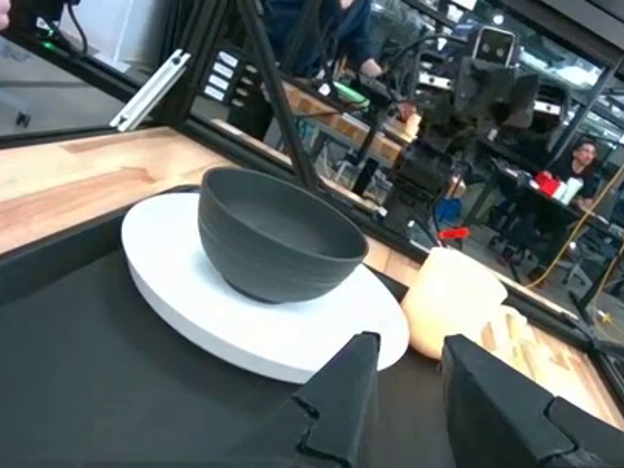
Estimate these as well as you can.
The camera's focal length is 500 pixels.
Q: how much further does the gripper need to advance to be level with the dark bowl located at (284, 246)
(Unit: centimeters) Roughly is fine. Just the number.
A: 26
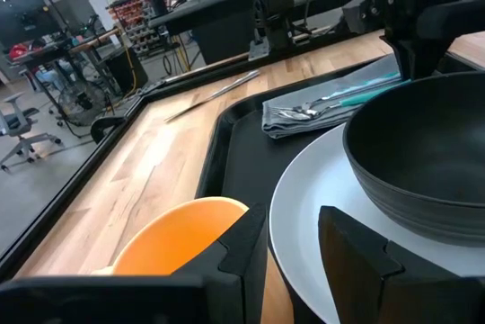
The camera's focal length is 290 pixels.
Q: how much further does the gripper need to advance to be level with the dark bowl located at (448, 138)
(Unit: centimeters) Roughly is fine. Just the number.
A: 15
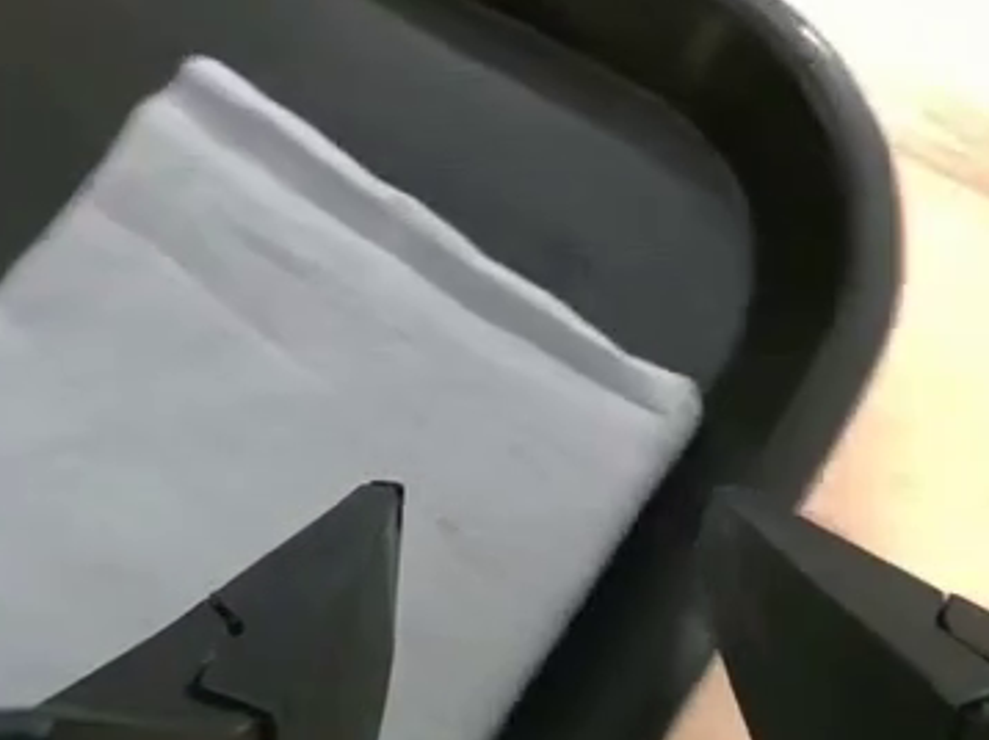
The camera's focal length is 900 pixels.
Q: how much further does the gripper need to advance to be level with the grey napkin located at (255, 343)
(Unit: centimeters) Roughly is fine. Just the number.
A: 8
